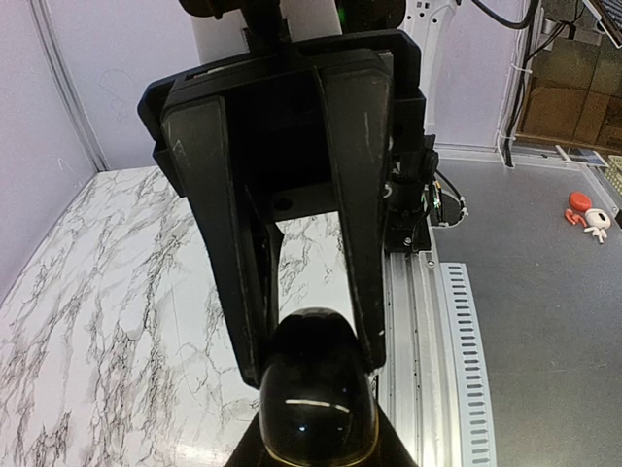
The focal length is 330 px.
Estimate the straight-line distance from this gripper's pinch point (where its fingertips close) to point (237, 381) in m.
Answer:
0.286

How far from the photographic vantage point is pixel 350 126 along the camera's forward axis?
7.7 centimetres

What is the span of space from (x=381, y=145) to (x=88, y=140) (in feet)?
2.998

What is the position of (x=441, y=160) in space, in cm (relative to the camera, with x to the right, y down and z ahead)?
(25.0, -16.1, 61.5)

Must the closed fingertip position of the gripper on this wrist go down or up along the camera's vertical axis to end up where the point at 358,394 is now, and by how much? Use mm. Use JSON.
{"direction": "up", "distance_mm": 23}

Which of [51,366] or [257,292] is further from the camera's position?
[51,366]

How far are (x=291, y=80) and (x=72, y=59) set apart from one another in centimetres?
83.7

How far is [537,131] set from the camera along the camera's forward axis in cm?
211.4

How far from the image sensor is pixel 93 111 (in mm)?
658

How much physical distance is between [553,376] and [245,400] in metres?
0.364

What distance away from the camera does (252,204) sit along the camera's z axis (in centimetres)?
9.7

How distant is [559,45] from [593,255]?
222.9 cm

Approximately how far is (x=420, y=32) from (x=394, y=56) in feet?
1.065

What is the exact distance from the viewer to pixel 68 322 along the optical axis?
0.407 meters

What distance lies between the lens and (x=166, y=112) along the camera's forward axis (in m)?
0.086

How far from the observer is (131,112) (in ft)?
2.171

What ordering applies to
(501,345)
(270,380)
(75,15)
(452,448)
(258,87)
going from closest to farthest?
(270,380) < (258,87) < (452,448) < (501,345) < (75,15)

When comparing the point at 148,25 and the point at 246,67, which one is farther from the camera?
the point at 148,25

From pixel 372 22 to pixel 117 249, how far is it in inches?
21.39

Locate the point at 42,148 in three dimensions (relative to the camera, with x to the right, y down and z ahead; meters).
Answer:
(-0.645, -0.215, 0.563)

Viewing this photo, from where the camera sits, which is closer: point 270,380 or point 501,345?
point 270,380

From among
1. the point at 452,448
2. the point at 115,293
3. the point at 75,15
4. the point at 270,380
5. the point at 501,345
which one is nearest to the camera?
the point at 270,380

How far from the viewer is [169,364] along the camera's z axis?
1.180 feet

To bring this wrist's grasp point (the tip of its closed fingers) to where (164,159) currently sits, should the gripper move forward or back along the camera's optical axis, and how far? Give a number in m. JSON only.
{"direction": "forward", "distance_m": 0.017}

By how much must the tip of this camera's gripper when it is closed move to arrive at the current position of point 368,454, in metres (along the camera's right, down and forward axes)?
(0.010, -0.007, -0.034)

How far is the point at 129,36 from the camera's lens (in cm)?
52.6

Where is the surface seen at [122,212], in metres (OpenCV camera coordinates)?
(-0.395, -0.056, 0.587)
